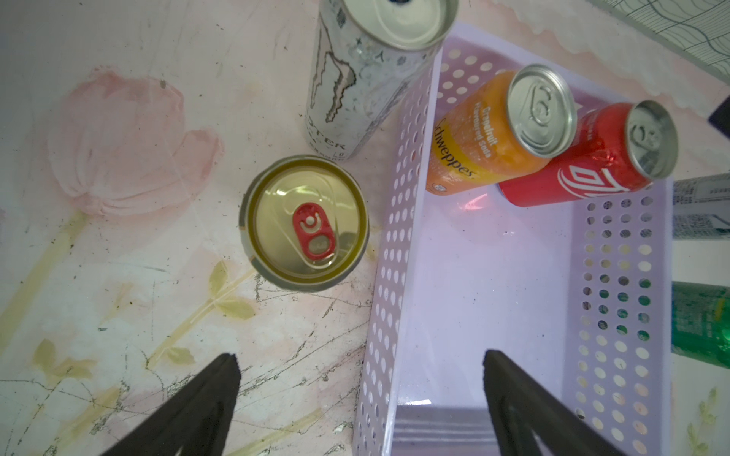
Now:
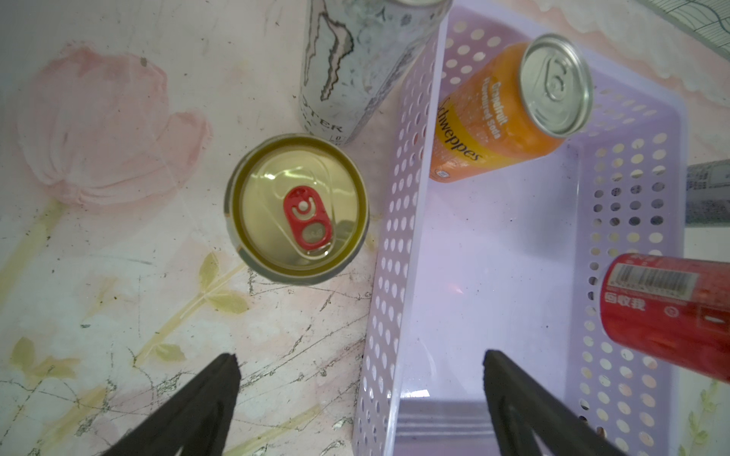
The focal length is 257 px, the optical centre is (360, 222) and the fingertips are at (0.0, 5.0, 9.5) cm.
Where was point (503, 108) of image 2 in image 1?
[492, 130]
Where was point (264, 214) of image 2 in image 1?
[275, 227]
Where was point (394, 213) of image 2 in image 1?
[393, 225]
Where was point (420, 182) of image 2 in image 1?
[417, 196]
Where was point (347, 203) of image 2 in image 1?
[349, 216]
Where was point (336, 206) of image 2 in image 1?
[339, 219]
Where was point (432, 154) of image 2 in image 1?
[428, 171]
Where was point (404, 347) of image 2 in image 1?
[402, 352]
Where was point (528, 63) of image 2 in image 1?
[515, 90]
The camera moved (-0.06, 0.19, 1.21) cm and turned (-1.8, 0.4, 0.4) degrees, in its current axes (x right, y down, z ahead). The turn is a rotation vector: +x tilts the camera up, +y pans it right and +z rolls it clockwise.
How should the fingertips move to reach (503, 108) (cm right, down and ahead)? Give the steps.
Match in image 1: (492, 130)
Lens distortion: small
With the camera's turn undone = (492, 130) rotated by (1.8, -0.4, -0.4) degrees = (491, 120)
Shift in x = 491 − 503 = -12 px
Pixels from centre = 491 − 360 = 131 px
Depth = (focal length × move right − pixels from centre × move ahead) ÷ shift = (257 × (-0.06) − 131 × 1.21) ÷ (-12) = (-15.42 − 158.51) ÷ (-12) = -173.93 ÷ (-12) = 14.5 cm
Right of the camera ≈ 8.1 cm
Down from the camera ≈ -6.0 cm
Offset = (right, down, depth) − fingertips = (8.1, -6.0, 14.5) − (0.0, 5.0, 9.5) = (8.1, -11.0, 5.0) cm
If I closed now, would that point be between the fingertips? no
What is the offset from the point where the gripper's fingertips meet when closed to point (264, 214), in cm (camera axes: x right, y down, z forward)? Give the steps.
Match in image 1: (275, 227)
Lens distortion: small
With the camera's turn undone = (275, 227) rotated by (1.8, -0.4, -0.4) degrees = (273, 220)
Shift in x = 273 − 264 = 9 px, too small to triangulate
Depth ≈ 10.1 cm
Right of the camera = (x − centre x) × depth ÷ focal length = (264 − 360) × 10.1 ÷ 257 = -3.8 cm
Down from the camera = (y − centre y) × depth ÷ focal length = (214 − 222) × 10.1 ÷ 257 = -0.3 cm
Offset = (right, down, depth) − fingertips = (-3.8, -0.3, 10.1) − (0.0, 5.0, 9.5) = (-3.8, -5.3, 0.6) cm
If I closed now, would that point be between the fingertips? no
